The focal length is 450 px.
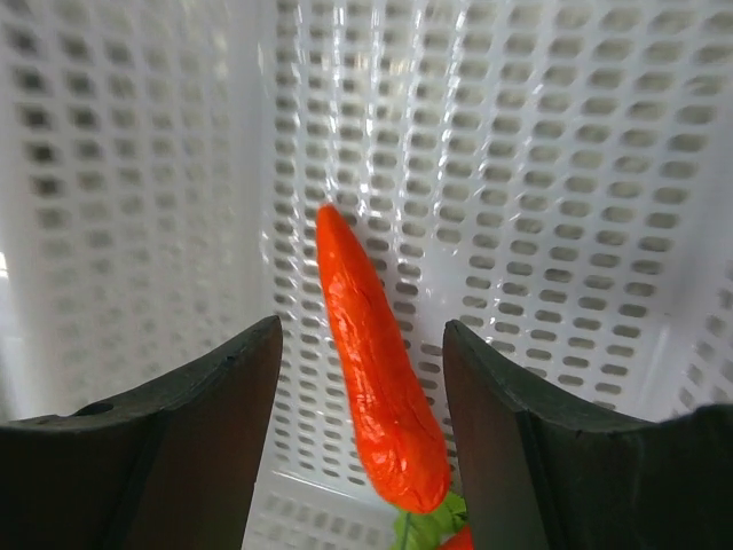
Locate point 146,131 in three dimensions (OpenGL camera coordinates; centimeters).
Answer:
(-8.4, 5.2, -16.4)

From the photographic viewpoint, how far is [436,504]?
0.661ft

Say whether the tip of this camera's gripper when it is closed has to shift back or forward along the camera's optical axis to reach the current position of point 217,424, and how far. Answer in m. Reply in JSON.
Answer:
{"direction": "back", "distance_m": 0.058}

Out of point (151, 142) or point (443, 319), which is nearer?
point (151, 142)

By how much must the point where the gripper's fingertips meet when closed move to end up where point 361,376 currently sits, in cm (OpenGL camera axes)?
(-0.1, -2.7, -4.8)

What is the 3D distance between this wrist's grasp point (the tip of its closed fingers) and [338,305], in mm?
47

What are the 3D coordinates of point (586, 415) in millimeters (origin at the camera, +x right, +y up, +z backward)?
(34, -23, -71)

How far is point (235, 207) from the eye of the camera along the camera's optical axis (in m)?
0.210

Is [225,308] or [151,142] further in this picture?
[225,308]

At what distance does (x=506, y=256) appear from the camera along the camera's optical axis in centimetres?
19.1

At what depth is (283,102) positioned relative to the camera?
19.8 centimetres

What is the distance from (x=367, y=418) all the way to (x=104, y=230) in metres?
0.128

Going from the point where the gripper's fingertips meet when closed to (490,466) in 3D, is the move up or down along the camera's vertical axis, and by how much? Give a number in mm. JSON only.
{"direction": "down", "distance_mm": 18}

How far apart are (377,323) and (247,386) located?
91 millimetres

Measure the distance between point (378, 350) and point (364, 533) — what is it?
4.78 inches

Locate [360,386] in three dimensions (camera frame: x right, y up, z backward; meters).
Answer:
(-0.007, -0.050, -0.198)

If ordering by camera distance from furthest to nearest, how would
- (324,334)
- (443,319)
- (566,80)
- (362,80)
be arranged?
(324,334) > (443,319) > (362,80) > (566,80)

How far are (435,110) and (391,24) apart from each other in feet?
0.122

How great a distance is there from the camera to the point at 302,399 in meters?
0.250

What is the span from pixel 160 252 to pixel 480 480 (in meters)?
0.151

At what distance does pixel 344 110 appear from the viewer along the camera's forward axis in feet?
0.630

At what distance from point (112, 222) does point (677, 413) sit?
228mm

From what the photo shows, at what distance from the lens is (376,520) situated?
0.251 metres

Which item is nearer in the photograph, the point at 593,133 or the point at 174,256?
the point at 593,133

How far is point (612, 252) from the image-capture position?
0.179 meters

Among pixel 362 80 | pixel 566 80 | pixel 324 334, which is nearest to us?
pixel 566 80

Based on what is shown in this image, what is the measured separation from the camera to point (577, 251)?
183 mm
